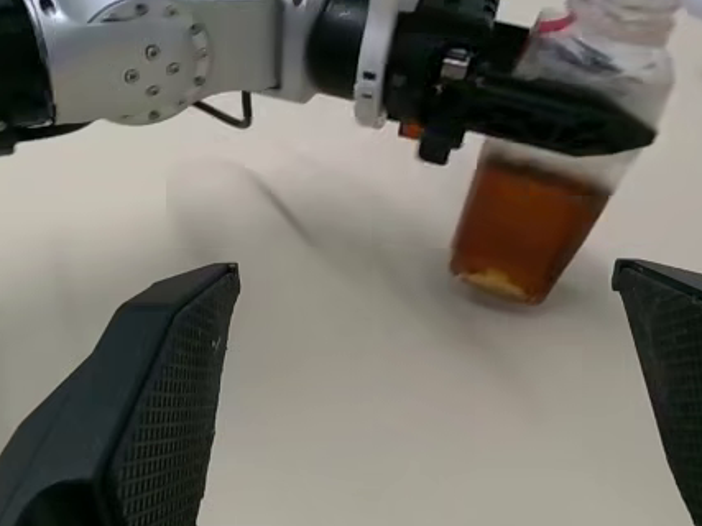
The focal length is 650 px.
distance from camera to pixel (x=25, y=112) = 237 mm
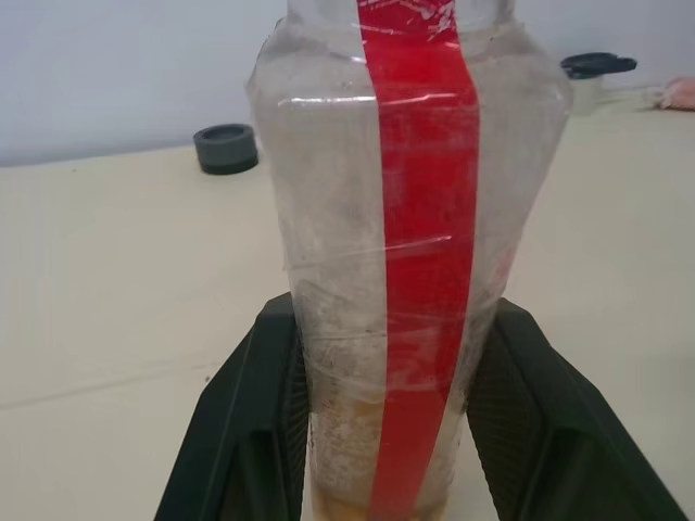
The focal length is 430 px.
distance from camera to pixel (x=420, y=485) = 83 mm
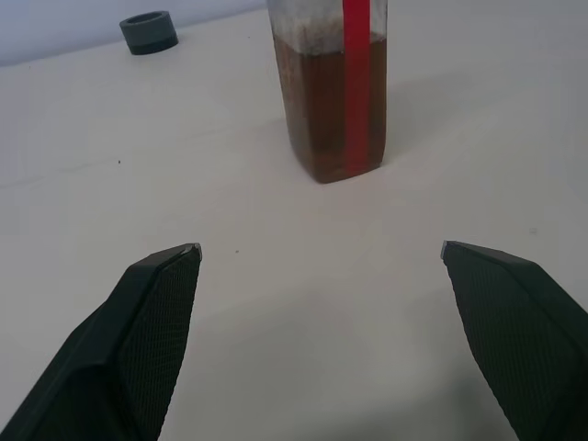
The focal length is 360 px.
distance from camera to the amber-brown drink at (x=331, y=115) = 175 mm
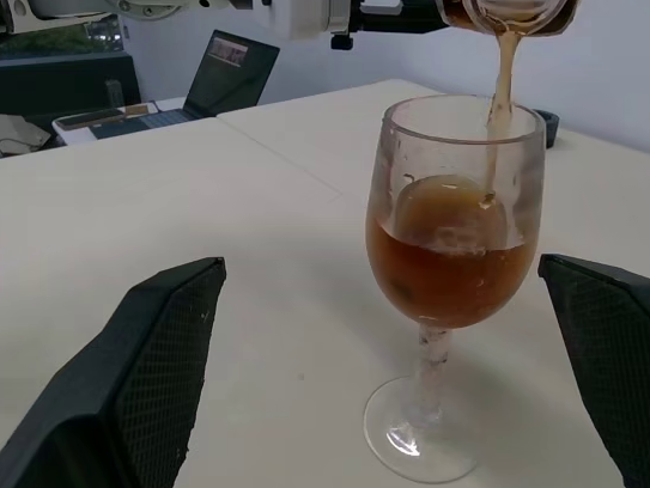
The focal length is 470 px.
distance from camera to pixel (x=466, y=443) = 252 mm
